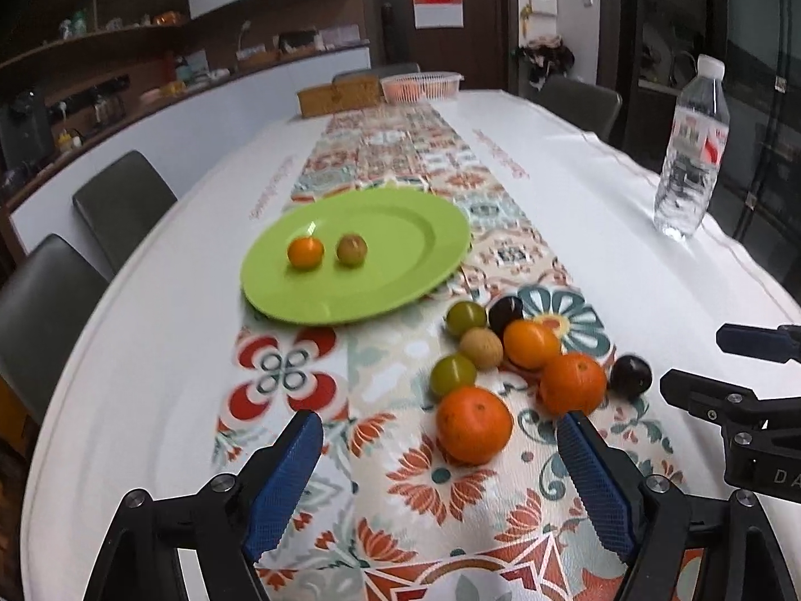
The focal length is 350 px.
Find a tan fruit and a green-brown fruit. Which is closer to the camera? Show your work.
Tan fruit: pixel (481, 350), depth ≈ 20.8 cm
Green-brown fruit: pixel (352, 248), depth ≈ 28.3 cm
Comparison: 20.8 < 28.3
Closer to the camera: tan fruit
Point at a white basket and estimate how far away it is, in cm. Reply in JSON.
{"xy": [421, 86], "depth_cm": 86.3}
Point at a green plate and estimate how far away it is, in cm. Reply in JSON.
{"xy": [387, 219], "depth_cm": 35.1}
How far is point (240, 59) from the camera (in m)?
1.37
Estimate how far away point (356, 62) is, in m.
1.47
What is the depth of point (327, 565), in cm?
13.7
